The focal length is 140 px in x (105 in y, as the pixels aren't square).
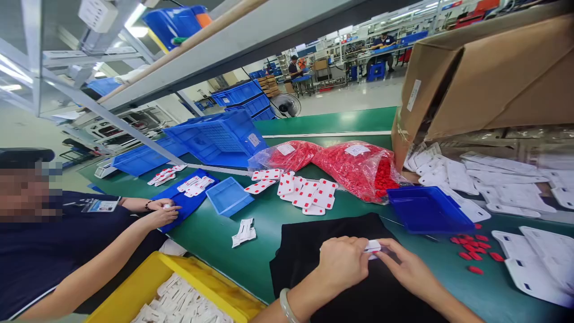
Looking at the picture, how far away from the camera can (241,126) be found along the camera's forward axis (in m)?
0.610

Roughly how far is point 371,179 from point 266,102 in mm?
1706

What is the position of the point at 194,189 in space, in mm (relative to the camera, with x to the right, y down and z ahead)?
(-483, 184, 714)

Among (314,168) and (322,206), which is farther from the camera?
(314,168)

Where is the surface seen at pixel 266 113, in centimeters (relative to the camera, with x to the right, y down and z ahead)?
(-28.5, -79.4, 172.3)

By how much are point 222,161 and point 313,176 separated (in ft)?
2.437

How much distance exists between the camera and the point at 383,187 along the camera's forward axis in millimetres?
454

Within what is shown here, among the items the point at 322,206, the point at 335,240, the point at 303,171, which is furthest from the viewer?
the point at 303,171

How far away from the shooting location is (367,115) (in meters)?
5.487

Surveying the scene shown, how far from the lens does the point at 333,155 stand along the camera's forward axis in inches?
21.22

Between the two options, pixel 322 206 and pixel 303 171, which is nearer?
pixel 322 206

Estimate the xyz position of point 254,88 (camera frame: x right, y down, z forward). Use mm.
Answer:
(-378, -1064, 1514)

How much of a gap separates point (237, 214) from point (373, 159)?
54.4 cm

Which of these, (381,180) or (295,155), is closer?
(381,180)

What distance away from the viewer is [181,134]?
2.666ft

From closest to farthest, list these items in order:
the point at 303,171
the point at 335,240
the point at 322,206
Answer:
the point at 335,240
the point at 322,206
the point at 303,171

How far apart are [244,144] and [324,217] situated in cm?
48.8

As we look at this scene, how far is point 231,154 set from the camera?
105.1cm

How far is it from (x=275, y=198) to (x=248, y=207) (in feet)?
0.386

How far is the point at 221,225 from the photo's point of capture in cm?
51.9

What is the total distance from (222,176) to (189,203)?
0.220 metres

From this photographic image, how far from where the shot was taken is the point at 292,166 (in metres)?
0.655

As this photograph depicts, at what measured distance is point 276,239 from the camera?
411 mm
